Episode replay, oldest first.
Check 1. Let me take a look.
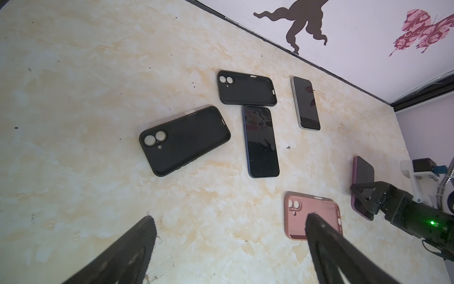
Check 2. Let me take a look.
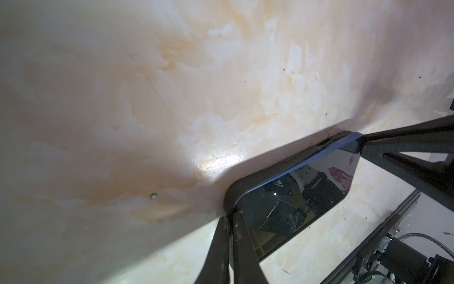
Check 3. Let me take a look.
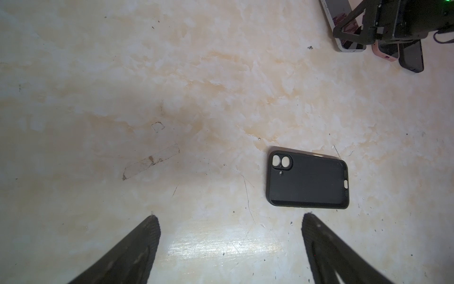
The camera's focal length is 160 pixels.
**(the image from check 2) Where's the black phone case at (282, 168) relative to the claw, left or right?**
right

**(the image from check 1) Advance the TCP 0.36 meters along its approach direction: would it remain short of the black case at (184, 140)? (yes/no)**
no

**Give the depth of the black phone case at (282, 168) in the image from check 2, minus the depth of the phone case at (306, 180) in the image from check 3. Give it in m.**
-0.138

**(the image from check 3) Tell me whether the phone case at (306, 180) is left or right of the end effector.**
right

